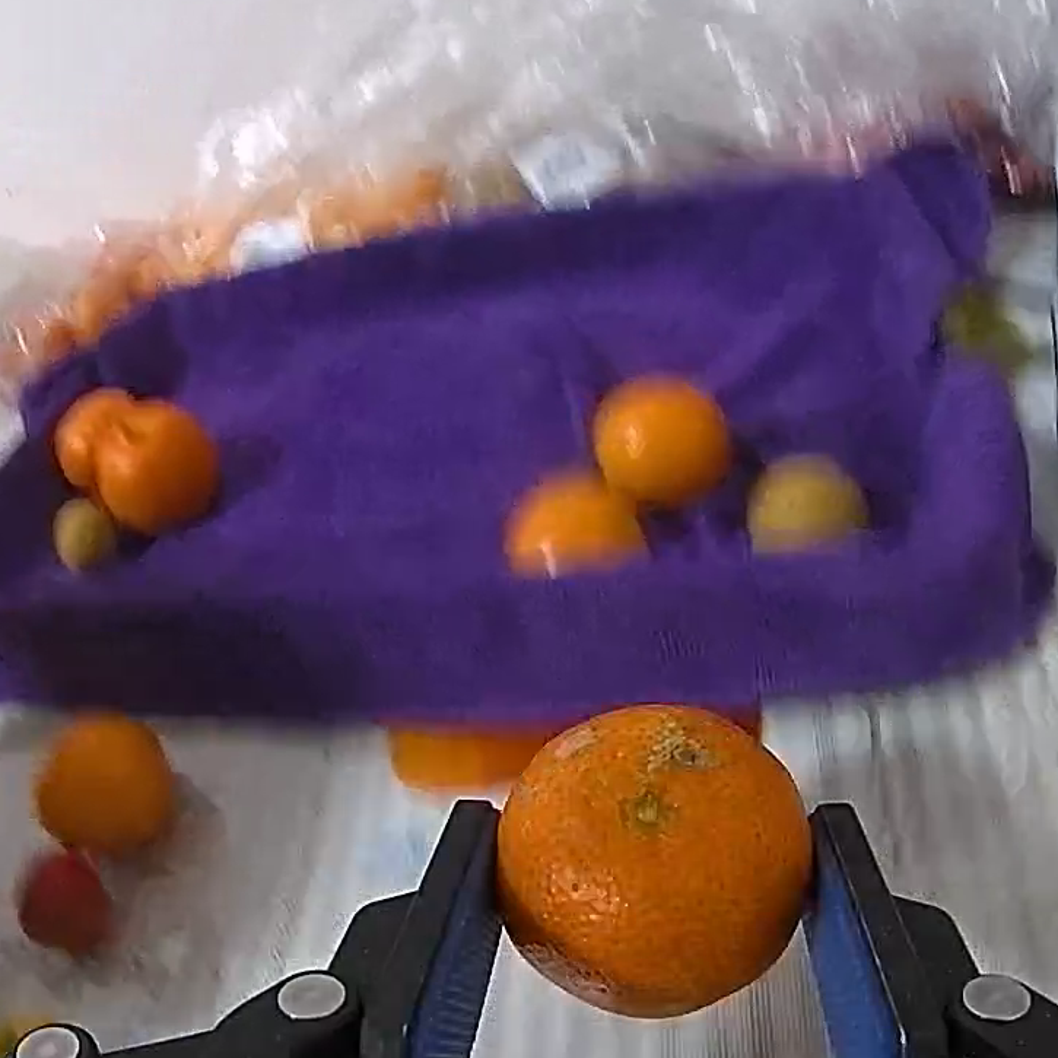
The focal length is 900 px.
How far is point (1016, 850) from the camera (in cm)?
15.0
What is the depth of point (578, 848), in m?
0.096
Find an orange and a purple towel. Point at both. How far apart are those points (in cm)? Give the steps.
Orange: at (655, 858), depth ≈ 9.5 cm
Purple towel: at (381, 397), depth ≈ 29.7 cm
Gap in the image plane ≈ 13.5 cm
Depth gap = 29.7 − 9.5 = 20.2 cm
Distance = √(gap in the image plane² + depth gap²) = √(13.5² + 20.2²) = 24.3 cm
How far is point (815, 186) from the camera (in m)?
0.293
